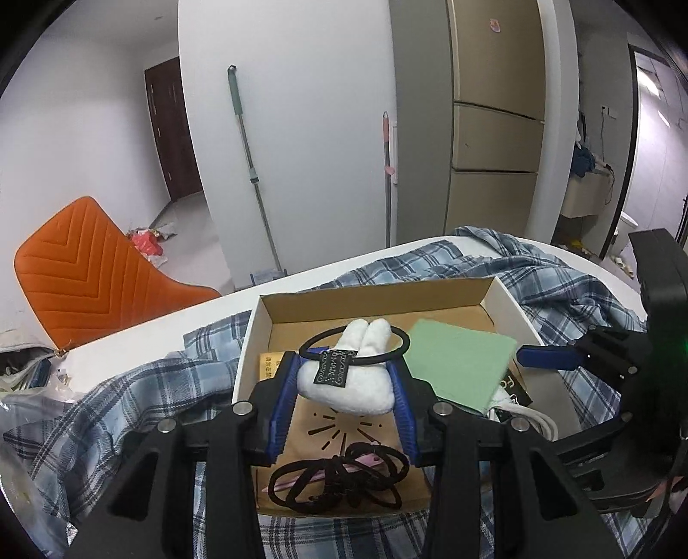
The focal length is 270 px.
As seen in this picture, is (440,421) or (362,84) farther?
(362,84)

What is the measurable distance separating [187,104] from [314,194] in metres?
0.771

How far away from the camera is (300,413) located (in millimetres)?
158

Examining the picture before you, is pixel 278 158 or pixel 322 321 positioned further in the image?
pixel 278 158

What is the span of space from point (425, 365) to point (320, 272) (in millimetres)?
196

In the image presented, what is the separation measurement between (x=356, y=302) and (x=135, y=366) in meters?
0.269

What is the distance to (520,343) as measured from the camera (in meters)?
0.202

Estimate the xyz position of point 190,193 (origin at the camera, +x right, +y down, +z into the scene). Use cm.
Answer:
(-227.1, -141.8, 323.1)

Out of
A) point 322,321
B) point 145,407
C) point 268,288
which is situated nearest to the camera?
point 145,407

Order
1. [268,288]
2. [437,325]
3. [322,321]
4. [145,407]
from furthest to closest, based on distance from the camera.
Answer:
[268,288]
[322,321]
[437,325]
[145,407]

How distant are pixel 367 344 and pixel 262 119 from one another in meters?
1.175

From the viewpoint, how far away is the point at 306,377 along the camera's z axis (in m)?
0.109

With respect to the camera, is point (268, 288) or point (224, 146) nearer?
point (268, 288)

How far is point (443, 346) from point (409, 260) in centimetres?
17.4

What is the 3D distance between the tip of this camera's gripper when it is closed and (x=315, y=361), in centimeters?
2.1

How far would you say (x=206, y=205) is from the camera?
2.829 metres

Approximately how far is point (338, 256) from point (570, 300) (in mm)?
1305

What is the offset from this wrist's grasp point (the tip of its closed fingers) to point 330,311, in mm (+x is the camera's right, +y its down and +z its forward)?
(-13, -14, 125)

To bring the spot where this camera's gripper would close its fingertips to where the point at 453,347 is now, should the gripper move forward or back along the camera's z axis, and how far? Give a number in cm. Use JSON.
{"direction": "forward", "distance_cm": 6.0}

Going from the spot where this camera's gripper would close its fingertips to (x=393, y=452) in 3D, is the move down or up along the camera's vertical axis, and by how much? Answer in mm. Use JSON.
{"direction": "down", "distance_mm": 57}

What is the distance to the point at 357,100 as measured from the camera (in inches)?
38.81

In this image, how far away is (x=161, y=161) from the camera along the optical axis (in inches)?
109.58

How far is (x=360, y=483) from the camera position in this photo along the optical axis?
123 millimetres

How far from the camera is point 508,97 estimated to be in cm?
63.6

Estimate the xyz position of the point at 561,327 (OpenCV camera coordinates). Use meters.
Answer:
(0.259, 0.045, 0.234)

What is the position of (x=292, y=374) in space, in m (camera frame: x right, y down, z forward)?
(-0.021, 0.034, 0.102)

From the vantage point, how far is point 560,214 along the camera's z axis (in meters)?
1.245
